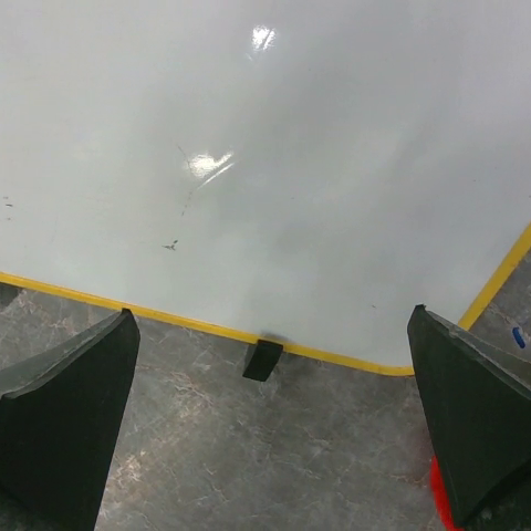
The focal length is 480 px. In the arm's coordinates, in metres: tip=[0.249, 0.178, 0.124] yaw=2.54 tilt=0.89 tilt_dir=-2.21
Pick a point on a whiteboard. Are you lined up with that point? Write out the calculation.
Whiteboard: pixel (259, 166)
Spot straight below the gripper: (267, 303)
Offset right in the picture ≈ -0.004 m
Offset up in the picture ≈ 0.054 m
Picture right, in the arm's axes = (cos(yaw), sin(yaw)) = (cos(2.54), sin(2.54)) = (-0.824, 0.566)
Picture up, in the arm's axes = (-sin(yaw), cos(yaw)) = (-0.566, -0.824)
Move = offset right × picture right + offset up × picture up = -0.004 × (-0.824, 0.566) + 0.054 × (-0.566, -0.824) = (-0.027, -0.047) m
Goal = tip + move = (0.249, 0.178) + (-0.027, -0.047) = (0.222, 0.131) m
Distance to move = √((-0.027)² + (-0.047)²) = 0.054 m
Lined up (within 0.02 m)? 0.054 ≥ 0.02, so no
